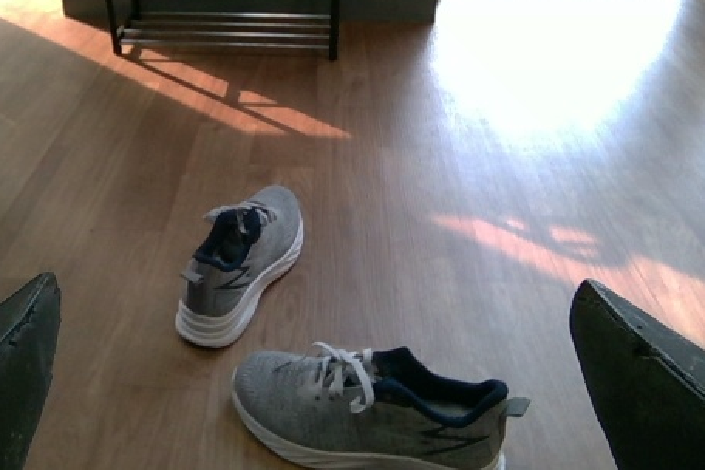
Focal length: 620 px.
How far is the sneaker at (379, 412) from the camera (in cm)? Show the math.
Real span ≈ 25.5 cm
Endpoints: (234, 379), (501, 441)
Span in the image = √((501 − 234)² + (441 − 379)²) = 274 px
Distance = focal length × real span ÷ span in the image = 620 × 25.5 ÷ 274 = 57.7 cm
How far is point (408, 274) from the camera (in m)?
0.791
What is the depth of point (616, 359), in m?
0.087
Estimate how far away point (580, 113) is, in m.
1.121
